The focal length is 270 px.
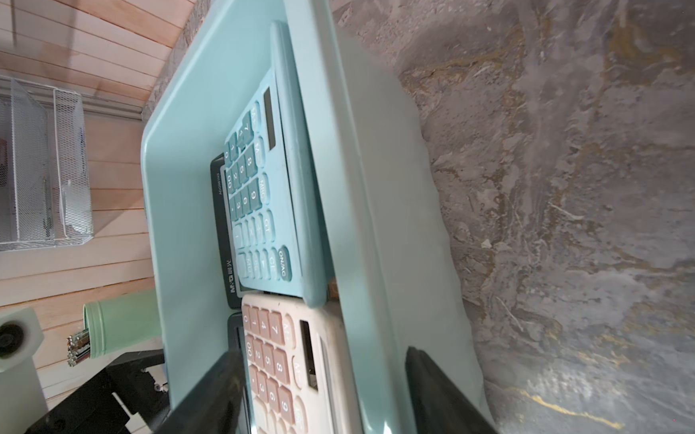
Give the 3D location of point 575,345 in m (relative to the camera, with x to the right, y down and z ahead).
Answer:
(0.135, 0.071, 0.173)

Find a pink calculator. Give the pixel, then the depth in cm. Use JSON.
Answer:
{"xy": [286, 370], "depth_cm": 13.4}

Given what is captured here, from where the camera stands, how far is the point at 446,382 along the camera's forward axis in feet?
0.253

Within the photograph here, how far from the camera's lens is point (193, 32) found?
0.449 metres

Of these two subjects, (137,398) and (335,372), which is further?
(137,398)

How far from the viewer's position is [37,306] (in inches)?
21.17

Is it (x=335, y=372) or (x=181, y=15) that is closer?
(x=335, y=372)

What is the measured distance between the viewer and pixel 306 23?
0.305 ft

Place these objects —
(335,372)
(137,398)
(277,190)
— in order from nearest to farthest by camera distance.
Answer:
1. (335,372)
2. (277,190)
3. (137,398)

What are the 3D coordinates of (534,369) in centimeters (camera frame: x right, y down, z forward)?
(12.1, 9.2, 18.6)

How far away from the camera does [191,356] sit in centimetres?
21.9

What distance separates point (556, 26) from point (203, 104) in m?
0.230

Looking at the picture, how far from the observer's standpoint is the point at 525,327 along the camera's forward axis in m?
0.187

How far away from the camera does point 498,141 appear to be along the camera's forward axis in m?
0.188

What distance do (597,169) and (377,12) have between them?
198 mm

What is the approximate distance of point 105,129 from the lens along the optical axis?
26.46 inches

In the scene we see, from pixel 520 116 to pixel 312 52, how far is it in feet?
0.493

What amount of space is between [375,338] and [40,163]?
847mm
